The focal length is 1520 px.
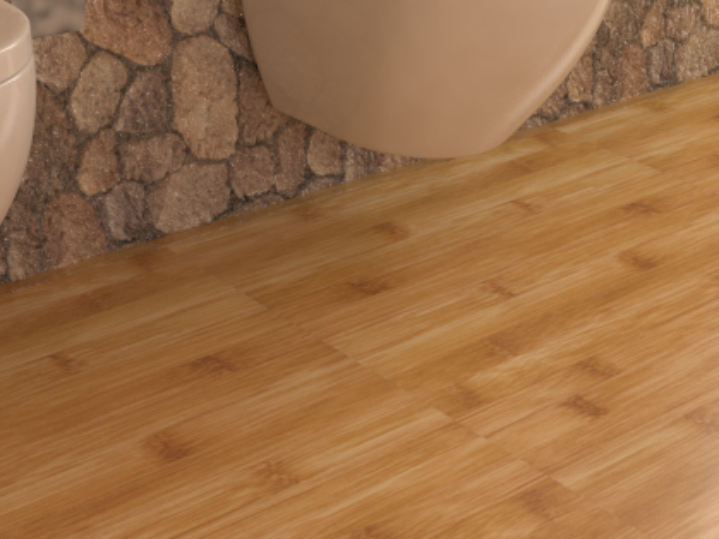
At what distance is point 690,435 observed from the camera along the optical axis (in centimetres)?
186

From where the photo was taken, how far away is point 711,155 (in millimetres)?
2711

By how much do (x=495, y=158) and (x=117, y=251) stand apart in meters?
0.72

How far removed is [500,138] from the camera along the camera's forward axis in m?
2.21

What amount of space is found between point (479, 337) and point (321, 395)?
0.86 ft

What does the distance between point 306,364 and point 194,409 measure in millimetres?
174

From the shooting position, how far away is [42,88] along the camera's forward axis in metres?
2.15

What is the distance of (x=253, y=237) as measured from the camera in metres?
2.39

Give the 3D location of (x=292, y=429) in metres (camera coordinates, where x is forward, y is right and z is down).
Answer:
(1.88, -0.08, 0.20)

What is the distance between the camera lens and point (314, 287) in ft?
7.33

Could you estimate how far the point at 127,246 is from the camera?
232 cm

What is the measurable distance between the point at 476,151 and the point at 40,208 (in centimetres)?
62

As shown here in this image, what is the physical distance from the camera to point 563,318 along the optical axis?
214cm

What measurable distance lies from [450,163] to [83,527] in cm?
117

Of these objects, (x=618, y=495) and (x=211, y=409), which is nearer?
(x=618, y=495)

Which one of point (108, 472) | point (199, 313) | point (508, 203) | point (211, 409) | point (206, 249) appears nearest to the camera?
point (108, 472)

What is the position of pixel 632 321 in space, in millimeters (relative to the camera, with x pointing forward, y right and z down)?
(2130, 385, 73)

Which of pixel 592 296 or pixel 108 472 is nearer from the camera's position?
pixel 108 472

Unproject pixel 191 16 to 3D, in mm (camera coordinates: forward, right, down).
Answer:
(2257, -236, -358)

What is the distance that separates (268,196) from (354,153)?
18 cm

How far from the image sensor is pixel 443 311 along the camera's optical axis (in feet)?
7.10

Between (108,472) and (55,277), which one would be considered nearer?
(108,472)

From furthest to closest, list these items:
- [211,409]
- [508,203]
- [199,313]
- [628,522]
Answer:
[508,203] → [199,313] → [211,409] → [628,522]
